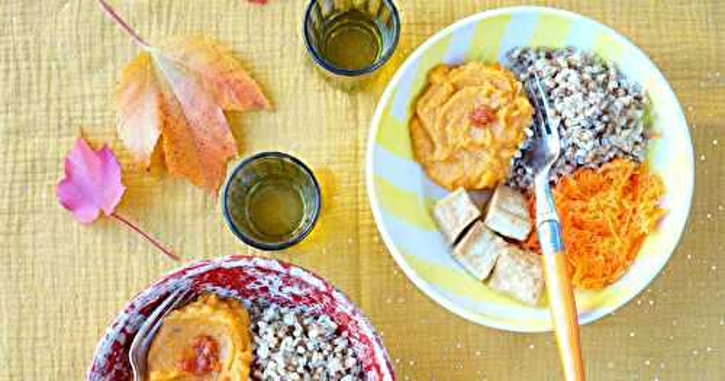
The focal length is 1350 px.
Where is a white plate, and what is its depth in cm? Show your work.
Position in the image: (419, 193)
Edge pixels: (376, 222), (674, 97)
Apparent size = √((674 − 376)² + (222 − 97)²) = 323 px
True size ≈ 22.5 cm
Distance = focal length × true size ÷ apparent size = 1350 × 22.5 ÷ 323 = 94.0 cm
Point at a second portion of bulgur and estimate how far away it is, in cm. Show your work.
Position in the image: (582, 110)
Edge pixels: (538, 48), (637, 161)
Apparent size = √((637 − 538)² + (161 − 48)²) = 150 px
True size ≈ 10.5 cm
Distance = focal length × true size ÷ apparent size = 1350 × 10.5 ÷ 150 = 94.5 cm
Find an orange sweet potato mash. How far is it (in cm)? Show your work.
Position in the image: (469, 125)
Edge pixels: (445, 187), (493, 65)
Apparent size = √((493 − 445)² + (187 − 65)²) = 131 px
True size ≈ 9.1 cm
Distance = focal length × true size ÷ apparent size = 1350 × 9.1 ÷ 131 = 93.8 cm
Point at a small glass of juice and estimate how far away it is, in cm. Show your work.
Position in the image: (271, 200)
Edge pixels: (228, 225), (313, 177)
Apparent size = √((313 − 228)² + (225 − 177)²) = 98 px
True size ≈ 7.0 cm
Distance = focal length × true size ÷ apparent size = 1350 × 7.0 ÷ 98 = 96.4 cm
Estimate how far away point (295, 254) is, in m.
0.97
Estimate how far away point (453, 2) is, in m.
0.98
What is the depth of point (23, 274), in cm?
96.4
